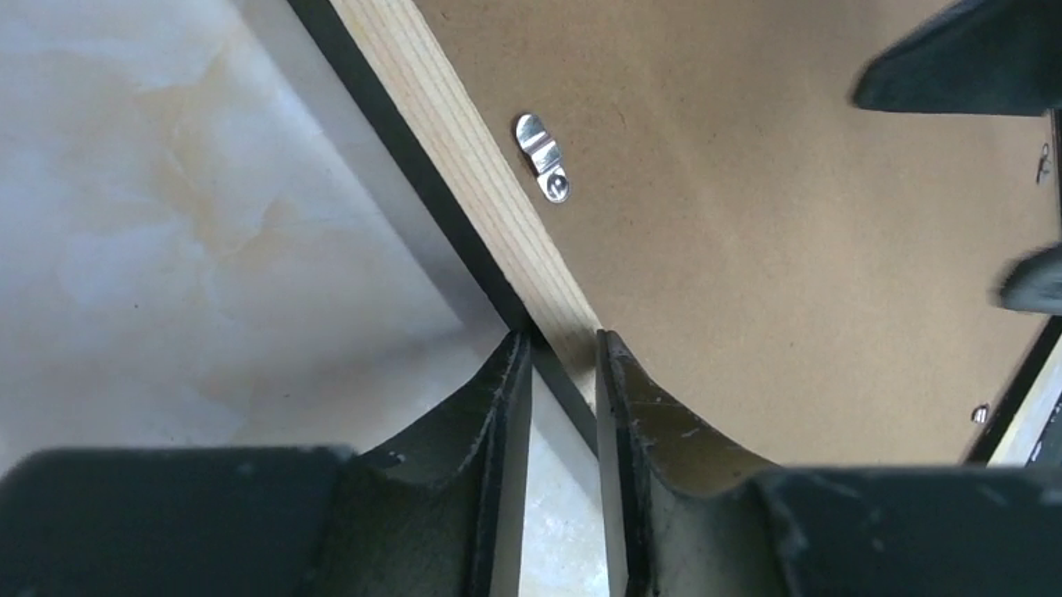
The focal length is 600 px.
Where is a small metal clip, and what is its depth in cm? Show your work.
Position in the image: (533, 138)
Opposite edges: (523, 114), (565, 198)
Apparent size = sqrt((565 - 523)**2 + (198 - 114)**2) = 94 px
Physical size ~ 2.4 cm
Depth = focal length * physical size / apparent size = 600 * 2.4 / 94 = 15.3 cm
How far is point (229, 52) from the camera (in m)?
0.114
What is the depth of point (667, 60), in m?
0.169
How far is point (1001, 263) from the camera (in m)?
0.315
